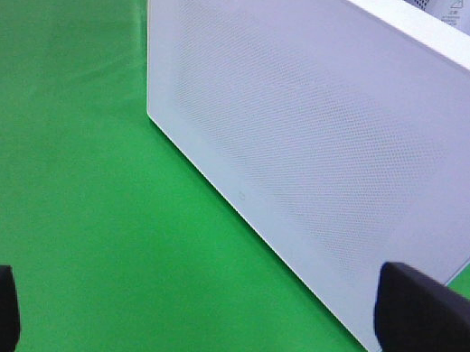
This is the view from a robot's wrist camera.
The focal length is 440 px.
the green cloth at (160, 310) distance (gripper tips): 266 millimeters.
